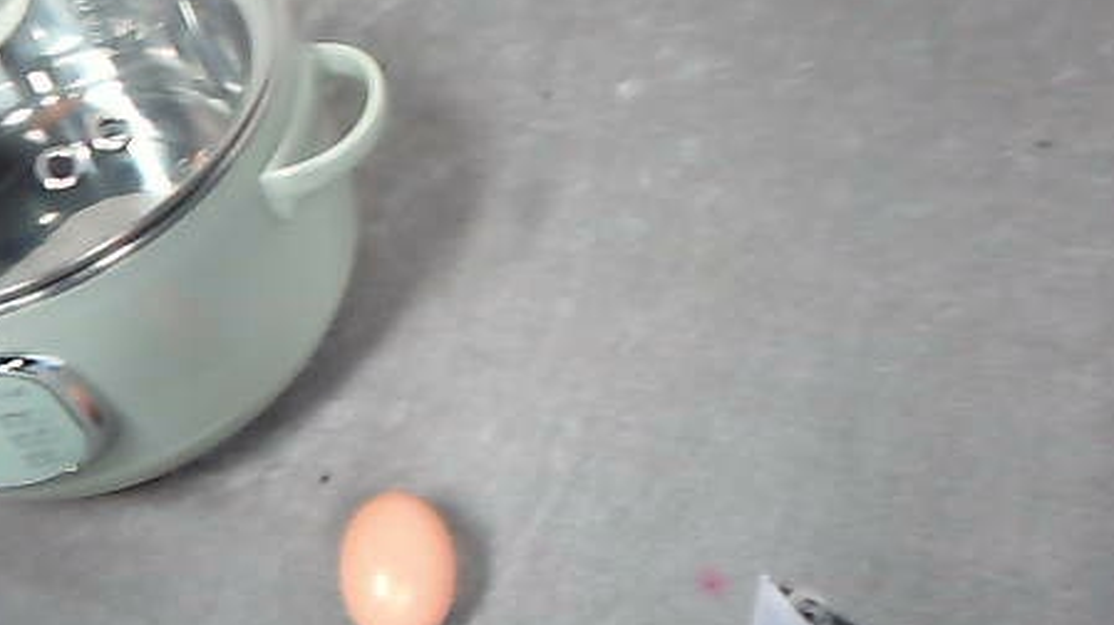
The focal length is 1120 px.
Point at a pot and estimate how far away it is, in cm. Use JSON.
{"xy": [152, 360], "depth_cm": 40.4}
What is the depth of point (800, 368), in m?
0.453
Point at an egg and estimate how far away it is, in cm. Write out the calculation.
Position in the image: (403, 569)
Edge pixels: (338, 570), (460, 570)
Size in the image = 460 − 338 = 122 px
Actual size ≈ 4.4 cm
Distance from the camera = focal length × actual size / size in the image = 1120 × 4.4 / 122 = 40.4 cm
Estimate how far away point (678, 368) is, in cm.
46.4
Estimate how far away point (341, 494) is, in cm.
46.1
